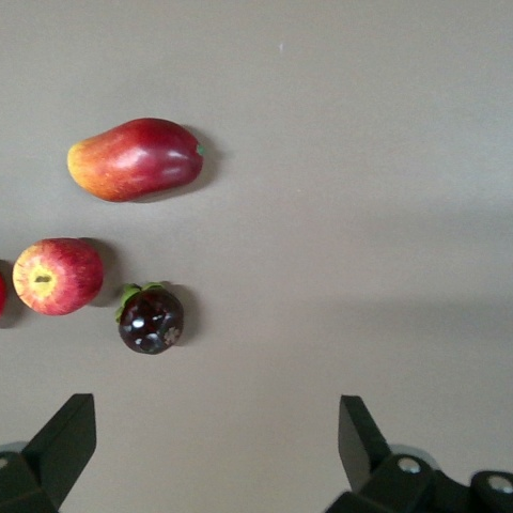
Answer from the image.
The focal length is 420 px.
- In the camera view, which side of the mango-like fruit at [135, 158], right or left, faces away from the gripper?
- Left.
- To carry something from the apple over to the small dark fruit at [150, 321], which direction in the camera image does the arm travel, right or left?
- Right.
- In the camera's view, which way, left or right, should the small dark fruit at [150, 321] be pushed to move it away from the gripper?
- Left.
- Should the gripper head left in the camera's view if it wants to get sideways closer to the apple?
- Yes.
